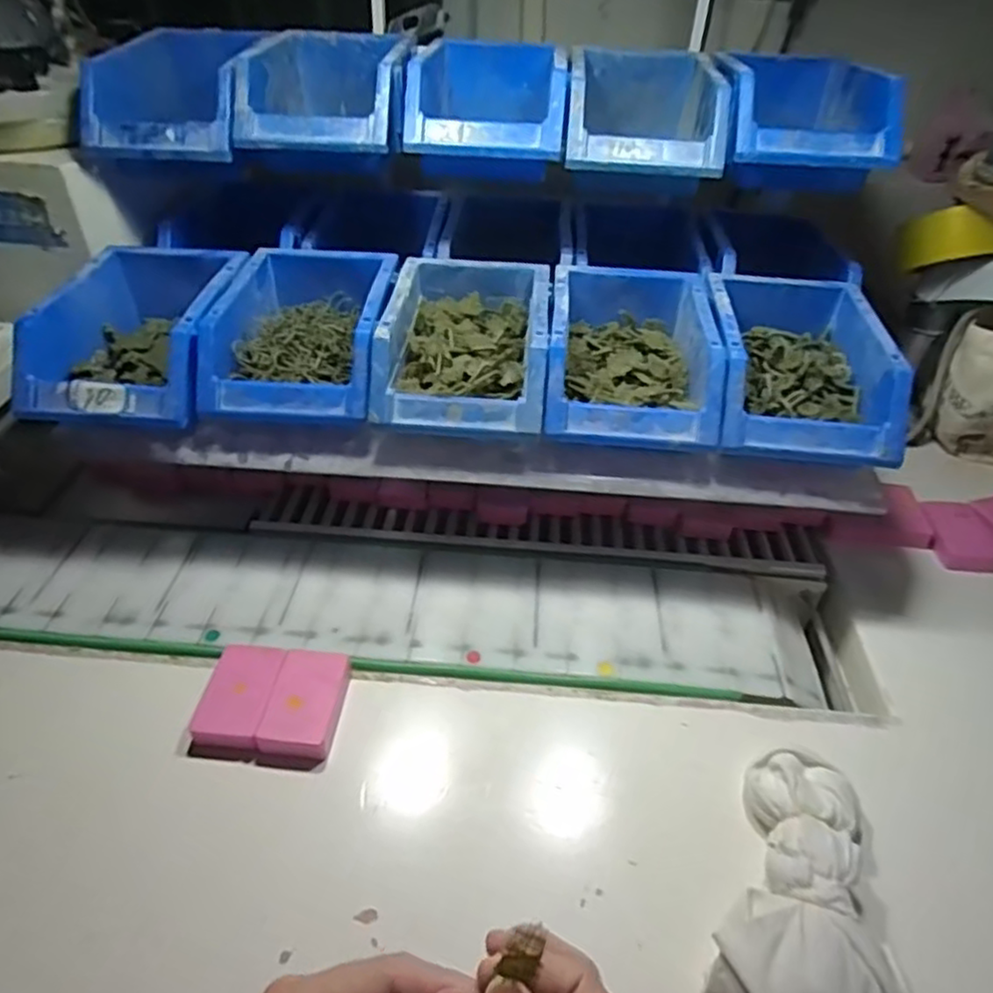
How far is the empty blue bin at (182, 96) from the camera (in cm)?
59.4
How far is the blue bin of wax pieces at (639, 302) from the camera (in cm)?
52.7
